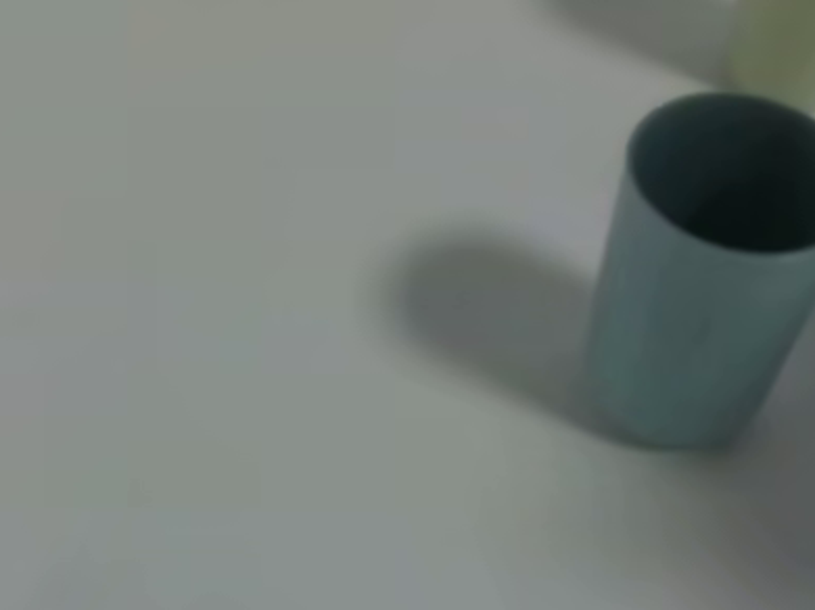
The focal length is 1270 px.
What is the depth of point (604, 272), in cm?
39.6
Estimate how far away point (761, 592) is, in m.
0.38
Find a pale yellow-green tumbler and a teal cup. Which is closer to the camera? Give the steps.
Pale yellow-green tumbler: at (805, 26), depth: about 50.4 cm
Teal cup: at (740, 201), depth: about 40.5 cm
Depths: 40.5 < 50.4
Closer to the camera: teal cup
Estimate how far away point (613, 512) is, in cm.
40.0
